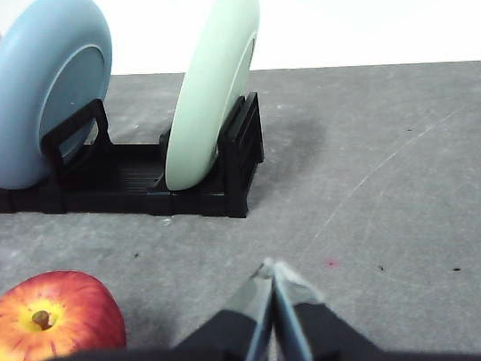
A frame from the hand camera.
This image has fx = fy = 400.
**Question:** Which sideways error, right or left from the camera's view, does the gripper have when the apple located at (58, 314) is the reference?
**Answer:** right

**Question:** Suppose you stand behind the camera facing the same way. Which shoulder, left or right, is the apple located at (58, 314) closer to?
**Answer:** left

**Question:** Laying a cloth over one half of the frame, left or right, which half leaves the part of the plate located at (48, 69) uncovered?
**Answer:** right

